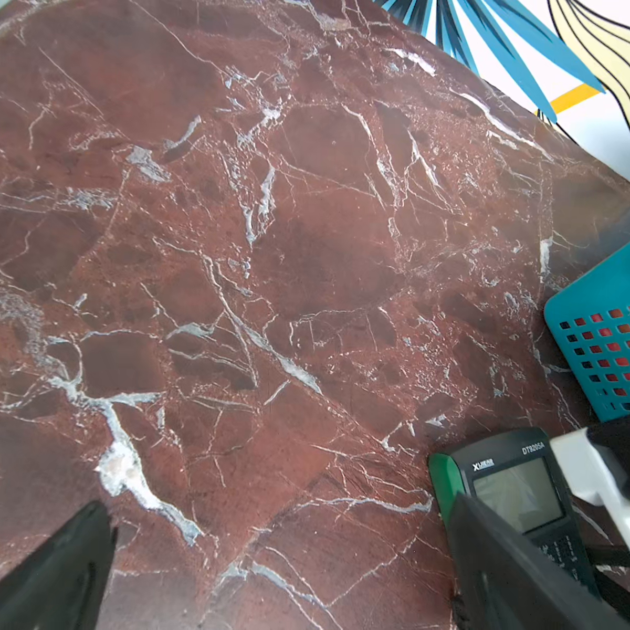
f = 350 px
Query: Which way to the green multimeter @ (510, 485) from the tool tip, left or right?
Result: right
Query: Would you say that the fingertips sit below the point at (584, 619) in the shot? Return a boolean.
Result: false
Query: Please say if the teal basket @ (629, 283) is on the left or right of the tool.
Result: right
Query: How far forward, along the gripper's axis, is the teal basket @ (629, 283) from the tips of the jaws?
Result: 15.0 centimeters
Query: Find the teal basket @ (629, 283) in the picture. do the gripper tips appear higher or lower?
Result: lower
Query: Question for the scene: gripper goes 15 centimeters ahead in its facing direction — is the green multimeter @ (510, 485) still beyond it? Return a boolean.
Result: false
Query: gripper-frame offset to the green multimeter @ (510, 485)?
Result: right: 13.9 centimeters, down: 9.7 centimeters, forward: 8.5 centimeters
